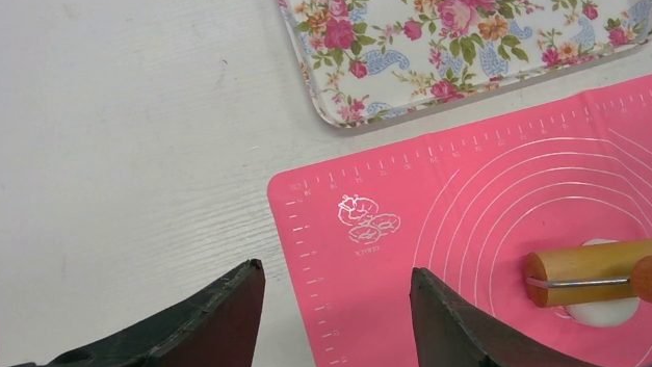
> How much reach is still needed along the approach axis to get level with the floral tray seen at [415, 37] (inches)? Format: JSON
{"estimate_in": 9.9}
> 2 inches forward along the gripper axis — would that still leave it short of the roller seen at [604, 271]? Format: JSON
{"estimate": true}
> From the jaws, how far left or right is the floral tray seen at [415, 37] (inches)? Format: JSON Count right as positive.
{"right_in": 2.1}
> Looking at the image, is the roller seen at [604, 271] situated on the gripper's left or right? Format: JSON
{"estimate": "right"}
